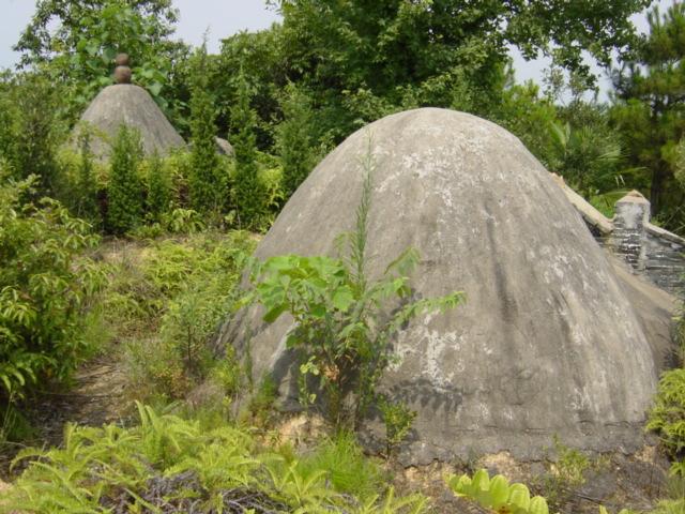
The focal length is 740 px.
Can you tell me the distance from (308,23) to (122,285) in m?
10.9

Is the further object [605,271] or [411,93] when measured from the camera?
[411,93]

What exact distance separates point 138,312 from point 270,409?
13.1 feet

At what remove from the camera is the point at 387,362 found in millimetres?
4629

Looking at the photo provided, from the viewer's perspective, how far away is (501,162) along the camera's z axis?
539cm

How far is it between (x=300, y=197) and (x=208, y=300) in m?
1.13

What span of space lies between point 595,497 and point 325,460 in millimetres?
1623

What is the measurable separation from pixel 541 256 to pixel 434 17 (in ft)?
41.1

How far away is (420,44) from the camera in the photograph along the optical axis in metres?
16.2

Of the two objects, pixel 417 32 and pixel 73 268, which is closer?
pixel 73 268

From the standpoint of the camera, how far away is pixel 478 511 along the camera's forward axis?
404cm

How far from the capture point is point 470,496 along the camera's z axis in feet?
11.5

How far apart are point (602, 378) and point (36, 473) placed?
342 centimetres

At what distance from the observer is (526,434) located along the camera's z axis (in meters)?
4.53

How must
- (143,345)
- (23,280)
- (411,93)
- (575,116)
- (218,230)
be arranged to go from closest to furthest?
(23,280) → (143,345) → (218,230) → (411,93) → (575,116)

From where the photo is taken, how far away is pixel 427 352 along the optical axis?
4.66m

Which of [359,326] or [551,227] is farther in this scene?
[551,227]

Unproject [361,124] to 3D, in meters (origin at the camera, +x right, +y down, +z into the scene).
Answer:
(0.41, -2.90, 16.19)

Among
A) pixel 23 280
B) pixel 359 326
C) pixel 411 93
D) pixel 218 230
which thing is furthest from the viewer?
pixel 411 93

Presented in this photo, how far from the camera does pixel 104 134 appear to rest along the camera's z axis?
11289 millimetres

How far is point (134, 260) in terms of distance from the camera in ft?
31.2

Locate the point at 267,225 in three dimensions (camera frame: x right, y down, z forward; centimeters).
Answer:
(-117, -49, 1148)

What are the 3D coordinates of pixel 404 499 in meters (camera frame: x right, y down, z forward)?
(0.27, 1.08, 3.28)
